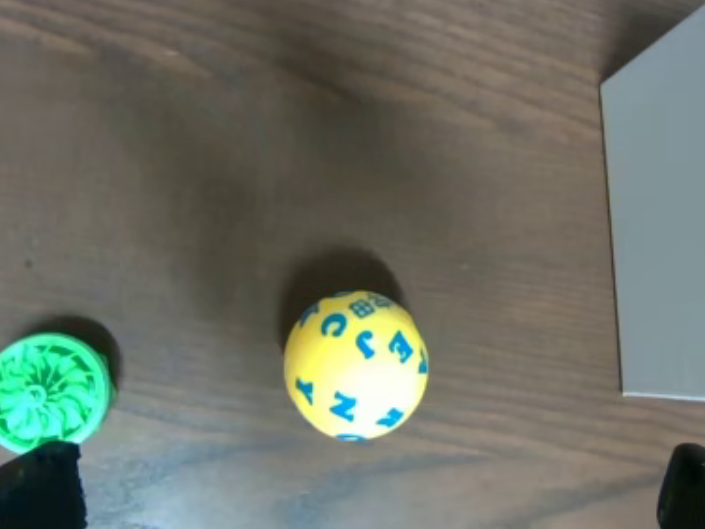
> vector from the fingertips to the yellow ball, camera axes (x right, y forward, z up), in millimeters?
(-2, 154, -7)
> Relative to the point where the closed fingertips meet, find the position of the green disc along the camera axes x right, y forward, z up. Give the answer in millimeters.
(-133, 160, -24)
